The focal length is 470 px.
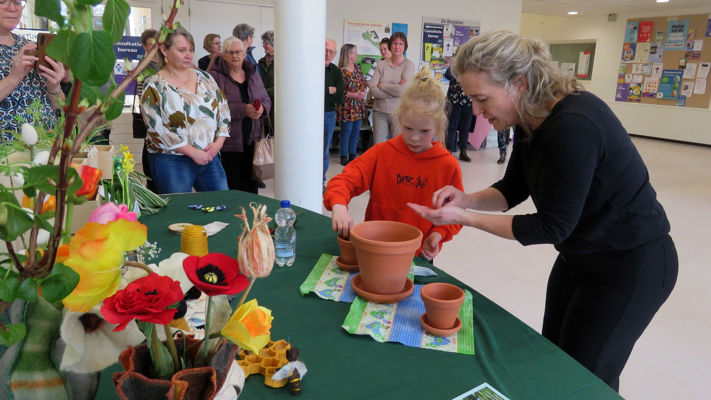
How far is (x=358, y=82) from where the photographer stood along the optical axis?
550 cm

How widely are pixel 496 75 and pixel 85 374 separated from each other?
3.33 feet

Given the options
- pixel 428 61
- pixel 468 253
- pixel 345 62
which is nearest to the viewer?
pixel 468 253

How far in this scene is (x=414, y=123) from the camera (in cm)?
166

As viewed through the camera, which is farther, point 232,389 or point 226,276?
point 232,389

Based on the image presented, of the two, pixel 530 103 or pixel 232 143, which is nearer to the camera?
pixel 530 103

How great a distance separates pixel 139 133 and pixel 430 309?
3.18 meters

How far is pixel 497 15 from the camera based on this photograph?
7.67 metres

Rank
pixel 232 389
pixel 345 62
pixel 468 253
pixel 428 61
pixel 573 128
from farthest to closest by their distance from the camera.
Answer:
pixel 428 61 → pixel 345 62 → pixel 468 253 → pixel 573 128 → pixel 232 389

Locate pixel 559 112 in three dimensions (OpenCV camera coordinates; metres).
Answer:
(0.48, -0.21, 1.10)

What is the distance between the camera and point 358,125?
18.7ft

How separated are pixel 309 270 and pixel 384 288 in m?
0.28

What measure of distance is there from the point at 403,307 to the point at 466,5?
7.24 m

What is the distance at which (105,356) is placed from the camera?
0.64 meters

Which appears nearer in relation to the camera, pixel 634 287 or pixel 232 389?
pixel 232 389

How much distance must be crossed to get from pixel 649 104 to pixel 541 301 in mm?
8495

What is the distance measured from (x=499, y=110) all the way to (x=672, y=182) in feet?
18.7

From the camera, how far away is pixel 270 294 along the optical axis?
120 cm

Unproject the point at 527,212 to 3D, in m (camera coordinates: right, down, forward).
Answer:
(1.61, 0.12, 4.44)

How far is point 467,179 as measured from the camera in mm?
5477

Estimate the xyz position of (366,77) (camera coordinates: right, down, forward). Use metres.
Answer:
(0.15, -1.62, 6.24)

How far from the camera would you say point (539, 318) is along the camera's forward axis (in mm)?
2455

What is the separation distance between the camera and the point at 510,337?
1.04 metres
